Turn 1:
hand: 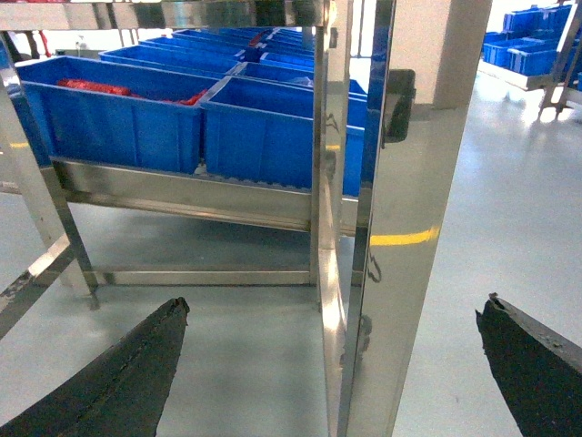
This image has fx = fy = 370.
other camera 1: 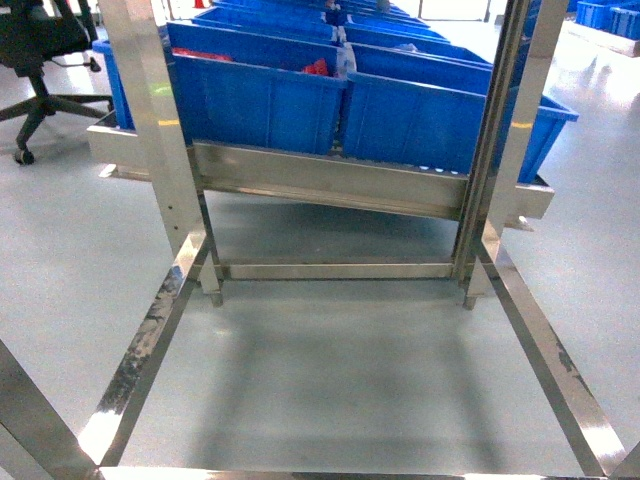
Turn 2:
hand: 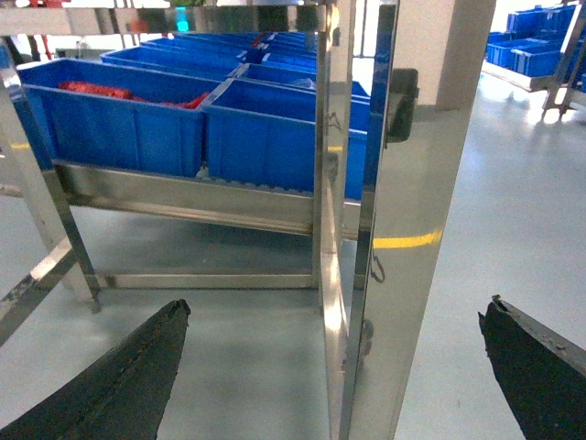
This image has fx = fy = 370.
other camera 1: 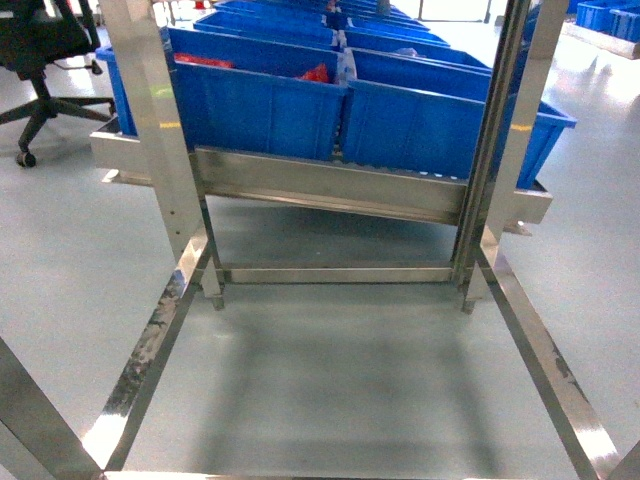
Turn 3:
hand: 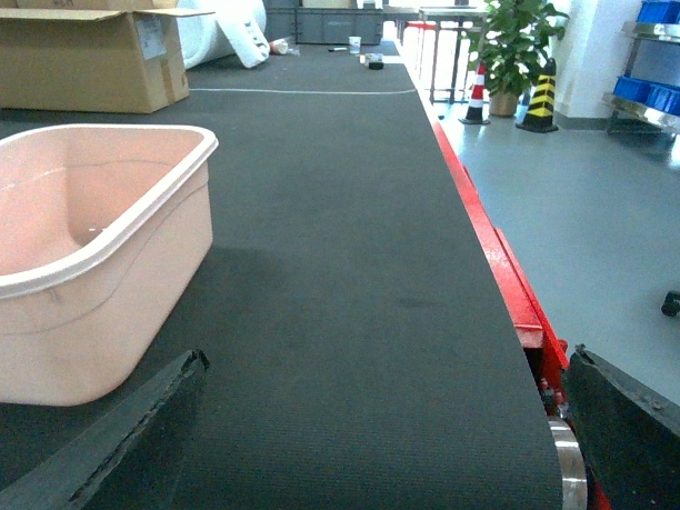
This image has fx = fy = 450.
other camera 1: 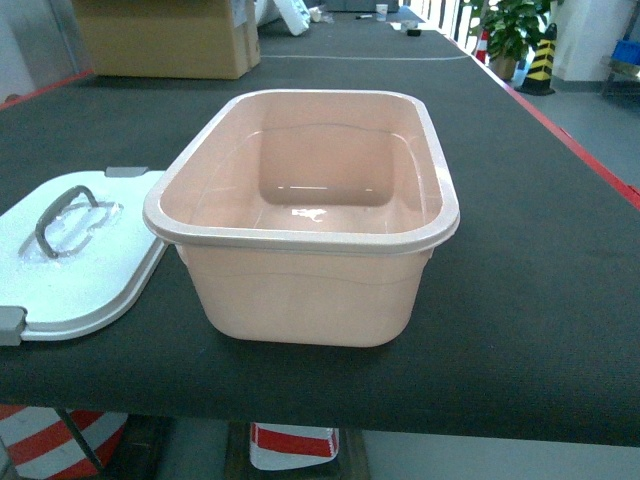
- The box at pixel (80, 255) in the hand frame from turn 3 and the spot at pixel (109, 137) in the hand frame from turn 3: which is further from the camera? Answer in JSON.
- {"estimate": "spot at pixel (109, 137) in the hand frame from turn 3"}
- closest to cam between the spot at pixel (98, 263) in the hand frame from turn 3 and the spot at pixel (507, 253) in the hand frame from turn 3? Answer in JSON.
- {"estimate": "spot at pixel (98, 263) in the hand frame from turn 3"}
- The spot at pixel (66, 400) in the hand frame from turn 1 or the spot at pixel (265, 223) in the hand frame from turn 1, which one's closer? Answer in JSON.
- {"estimate": "spot at pixel (66, 400) in the hand frame from turn 1"}
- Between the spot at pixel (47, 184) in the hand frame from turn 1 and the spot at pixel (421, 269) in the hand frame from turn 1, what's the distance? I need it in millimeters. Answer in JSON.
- {"estimate_mm": 779}
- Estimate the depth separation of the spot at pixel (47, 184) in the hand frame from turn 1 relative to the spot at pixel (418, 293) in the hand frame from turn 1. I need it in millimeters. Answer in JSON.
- {"estimate_mm": 510}
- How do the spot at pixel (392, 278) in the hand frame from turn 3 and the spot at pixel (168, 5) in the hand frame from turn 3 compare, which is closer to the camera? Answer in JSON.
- {"estimate": "spot at pixel (392, 278) in the hand frame from turn 3"}
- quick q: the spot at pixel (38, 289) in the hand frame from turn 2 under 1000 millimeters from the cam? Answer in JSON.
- {"estimate": true}
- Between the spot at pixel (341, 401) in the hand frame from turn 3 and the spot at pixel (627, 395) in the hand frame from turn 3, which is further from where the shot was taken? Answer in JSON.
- {"estimate": "spot at pixel (341, 401) in the hand frame from turn 3"}
